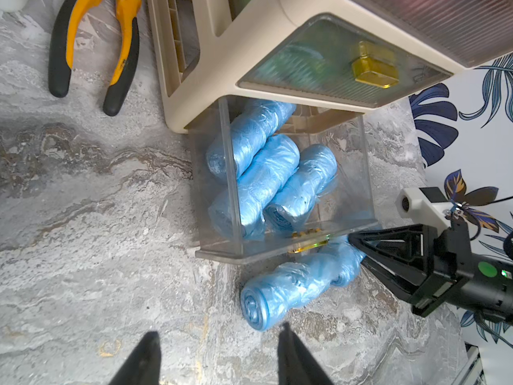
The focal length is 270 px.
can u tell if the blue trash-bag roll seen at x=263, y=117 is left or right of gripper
right
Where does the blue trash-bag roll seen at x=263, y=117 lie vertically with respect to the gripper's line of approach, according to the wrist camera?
4.0 cm up
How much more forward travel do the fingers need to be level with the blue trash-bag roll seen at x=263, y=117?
17.8 cm
